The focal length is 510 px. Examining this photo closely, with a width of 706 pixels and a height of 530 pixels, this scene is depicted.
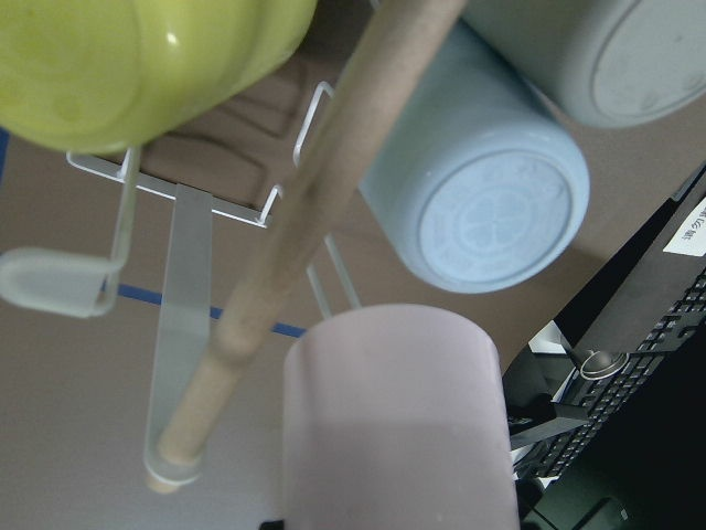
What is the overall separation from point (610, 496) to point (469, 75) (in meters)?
0.482

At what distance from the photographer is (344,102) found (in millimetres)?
99

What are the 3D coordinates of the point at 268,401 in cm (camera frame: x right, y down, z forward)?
(-7.1, 11.5, 42.3)

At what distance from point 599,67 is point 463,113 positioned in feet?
0.106

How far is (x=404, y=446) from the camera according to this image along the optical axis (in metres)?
0.111

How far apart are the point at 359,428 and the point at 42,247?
0.262 metres

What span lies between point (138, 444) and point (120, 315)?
0.149 metres

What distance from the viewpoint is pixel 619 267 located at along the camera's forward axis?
0.470 meters

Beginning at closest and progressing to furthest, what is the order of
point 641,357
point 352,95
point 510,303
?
1. point 352,95
2. point 510,303
3. point 641,357

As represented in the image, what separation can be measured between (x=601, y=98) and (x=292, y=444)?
11.5 cm

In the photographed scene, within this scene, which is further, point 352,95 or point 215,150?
point 215,150

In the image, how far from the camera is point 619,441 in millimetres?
478

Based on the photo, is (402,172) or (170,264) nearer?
(402,172)

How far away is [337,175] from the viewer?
4.16 inches

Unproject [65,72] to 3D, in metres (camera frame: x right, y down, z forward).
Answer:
(-0.054, -0.036, 0.095)

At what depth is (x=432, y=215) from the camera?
136 millimetres

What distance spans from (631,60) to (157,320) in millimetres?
316

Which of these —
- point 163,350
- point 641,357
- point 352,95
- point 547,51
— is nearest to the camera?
point 352,95

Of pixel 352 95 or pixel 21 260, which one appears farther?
pixel 21 260

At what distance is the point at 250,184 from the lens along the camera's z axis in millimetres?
296

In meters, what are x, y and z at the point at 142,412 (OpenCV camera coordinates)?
(-0.167, 0.118, 0.404)

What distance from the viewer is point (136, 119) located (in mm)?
101

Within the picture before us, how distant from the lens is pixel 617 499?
47.2cm
